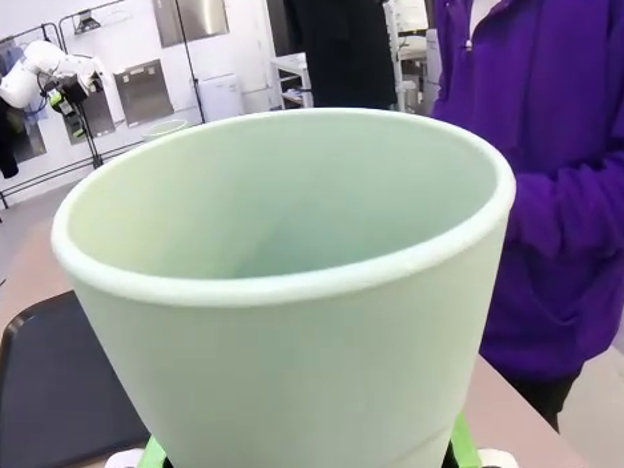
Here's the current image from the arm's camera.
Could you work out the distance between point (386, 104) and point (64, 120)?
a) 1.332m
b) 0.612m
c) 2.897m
c
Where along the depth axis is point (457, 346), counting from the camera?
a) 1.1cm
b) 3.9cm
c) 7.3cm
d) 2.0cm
c
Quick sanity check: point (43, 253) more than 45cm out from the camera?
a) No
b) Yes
b
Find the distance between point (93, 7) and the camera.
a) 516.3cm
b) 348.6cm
b
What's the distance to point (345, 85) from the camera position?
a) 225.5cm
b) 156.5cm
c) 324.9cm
a
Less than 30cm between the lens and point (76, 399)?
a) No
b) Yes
a
